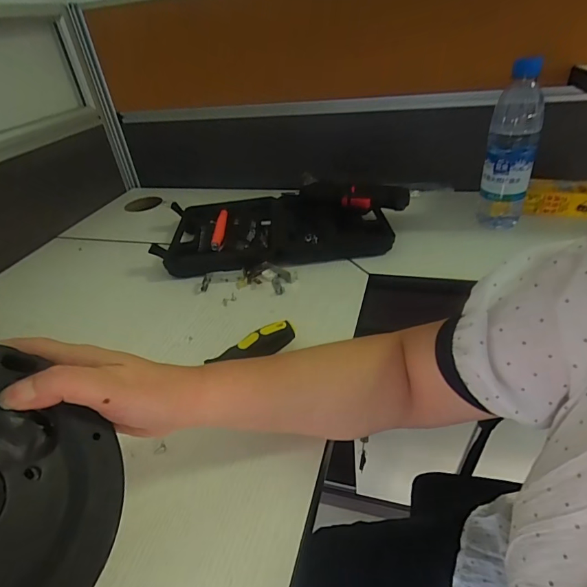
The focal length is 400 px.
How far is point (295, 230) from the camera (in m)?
0.61
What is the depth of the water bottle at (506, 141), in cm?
56.0
